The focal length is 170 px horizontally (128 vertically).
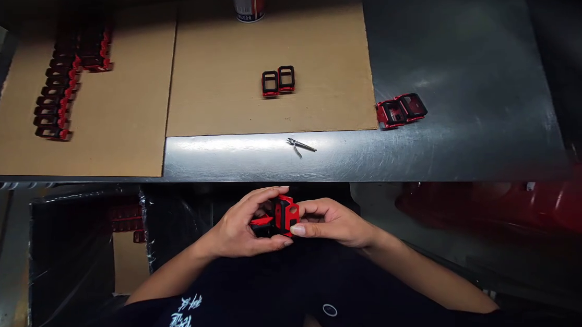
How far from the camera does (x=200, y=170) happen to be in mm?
296

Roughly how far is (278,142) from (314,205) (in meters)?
0.163

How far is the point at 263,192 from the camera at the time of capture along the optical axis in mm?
209

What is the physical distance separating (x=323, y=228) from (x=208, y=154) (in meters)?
0.255

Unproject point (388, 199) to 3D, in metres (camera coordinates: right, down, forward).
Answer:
(0.599, 0.303, 1.243)

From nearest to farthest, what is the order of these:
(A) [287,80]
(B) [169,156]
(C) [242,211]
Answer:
(C) [242,211] → (B) [169,156] → (A) [287,80]

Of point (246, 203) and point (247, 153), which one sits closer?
point (246, 203)

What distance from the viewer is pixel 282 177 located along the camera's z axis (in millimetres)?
316

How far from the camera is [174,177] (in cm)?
28.8

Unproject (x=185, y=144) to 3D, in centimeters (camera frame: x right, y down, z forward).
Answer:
(-21.1, -5.3, 29.7)

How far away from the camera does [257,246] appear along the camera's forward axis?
19.8 cm

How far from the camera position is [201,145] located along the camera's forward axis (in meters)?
0.303

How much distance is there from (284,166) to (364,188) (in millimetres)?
1061

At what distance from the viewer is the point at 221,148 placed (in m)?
0.305

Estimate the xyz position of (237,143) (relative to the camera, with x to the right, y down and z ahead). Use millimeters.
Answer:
(-104, -52, 310)

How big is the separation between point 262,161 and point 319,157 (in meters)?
0.108

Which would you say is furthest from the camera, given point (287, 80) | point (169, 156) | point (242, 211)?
point (287, 80)

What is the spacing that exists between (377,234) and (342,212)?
0.053 m

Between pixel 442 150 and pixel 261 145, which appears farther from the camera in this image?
pixel 442 150

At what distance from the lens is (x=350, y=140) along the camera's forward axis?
34.2 cm

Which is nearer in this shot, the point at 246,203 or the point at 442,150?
the point at 246,203

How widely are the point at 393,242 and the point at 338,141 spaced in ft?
0.700

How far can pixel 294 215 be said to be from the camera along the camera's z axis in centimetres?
21.5
